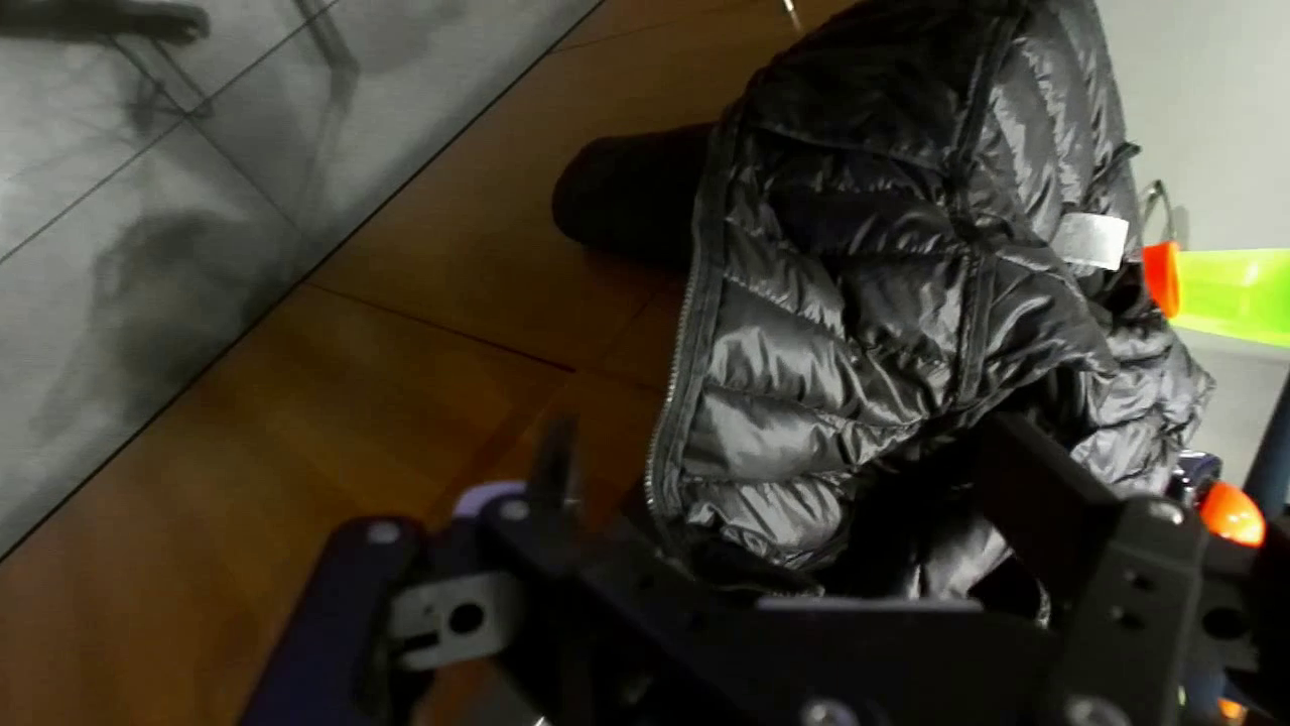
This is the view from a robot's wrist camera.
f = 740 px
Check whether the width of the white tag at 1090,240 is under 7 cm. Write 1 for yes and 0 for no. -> 1
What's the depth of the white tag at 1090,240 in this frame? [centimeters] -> Roughly 48.3 cm.
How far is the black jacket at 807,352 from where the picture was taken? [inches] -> The depth is 13.2 in.
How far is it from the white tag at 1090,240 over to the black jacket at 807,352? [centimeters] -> It comes to 27.4 cm.
